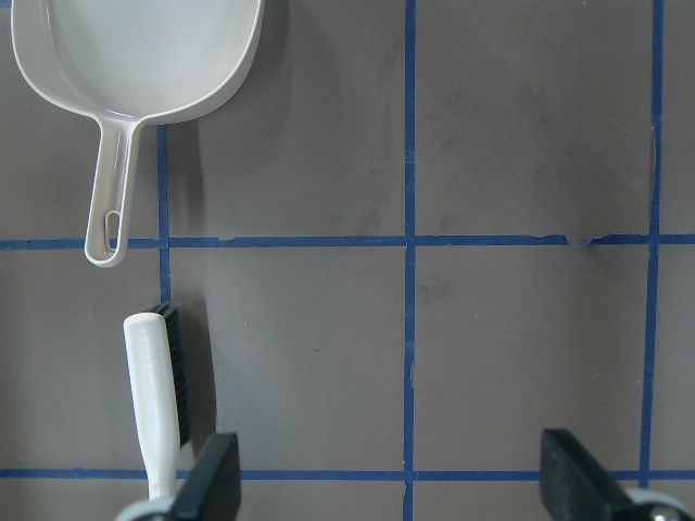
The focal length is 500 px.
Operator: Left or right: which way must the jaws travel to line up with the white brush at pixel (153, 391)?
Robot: left
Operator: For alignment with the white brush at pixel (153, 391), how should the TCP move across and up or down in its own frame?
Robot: left 19.2 centimeters; down 8.9 centimeters
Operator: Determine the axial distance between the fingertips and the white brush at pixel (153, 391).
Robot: 29.2 centimeters
